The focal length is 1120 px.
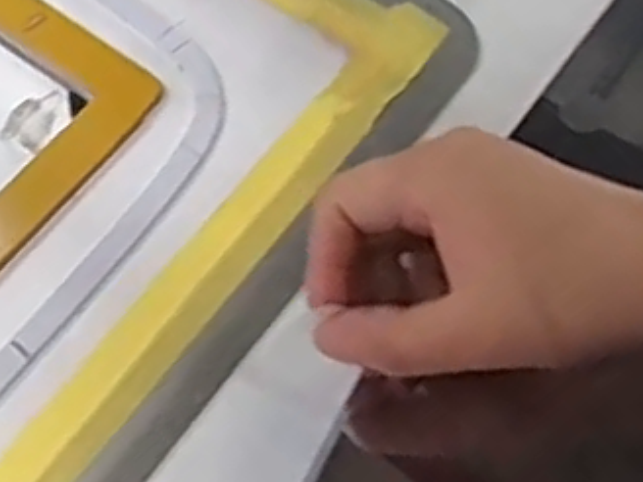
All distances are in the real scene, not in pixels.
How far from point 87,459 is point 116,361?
3.3 centimetres

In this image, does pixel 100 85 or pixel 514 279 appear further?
pixel 100 85

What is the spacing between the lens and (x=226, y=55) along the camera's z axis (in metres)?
0.427

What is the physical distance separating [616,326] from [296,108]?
0.147 metres

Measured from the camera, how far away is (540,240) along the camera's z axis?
0.322 meters

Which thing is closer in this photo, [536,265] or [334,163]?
[536,265]

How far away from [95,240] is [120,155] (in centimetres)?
3.6

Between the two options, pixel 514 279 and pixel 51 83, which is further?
pixel 51 83

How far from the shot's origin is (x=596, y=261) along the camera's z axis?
1.059ft

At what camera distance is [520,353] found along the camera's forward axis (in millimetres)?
332

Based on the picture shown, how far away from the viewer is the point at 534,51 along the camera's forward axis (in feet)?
1.561

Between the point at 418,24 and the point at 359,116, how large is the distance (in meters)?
0.049

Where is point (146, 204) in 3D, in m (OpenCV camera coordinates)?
(-0.062, -0.013, 0.394)

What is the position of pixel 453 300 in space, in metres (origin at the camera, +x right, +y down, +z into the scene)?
(0.037, 0.016, 0.331)

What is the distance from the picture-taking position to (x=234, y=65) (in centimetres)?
42.5

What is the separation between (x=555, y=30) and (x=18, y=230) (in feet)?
0.771

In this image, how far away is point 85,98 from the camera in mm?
416

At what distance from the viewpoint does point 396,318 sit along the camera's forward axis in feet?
1.111

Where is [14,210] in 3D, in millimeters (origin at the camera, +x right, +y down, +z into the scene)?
(-109, -10, 391)

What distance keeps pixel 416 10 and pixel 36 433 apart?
211 millimetres

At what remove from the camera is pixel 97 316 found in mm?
378
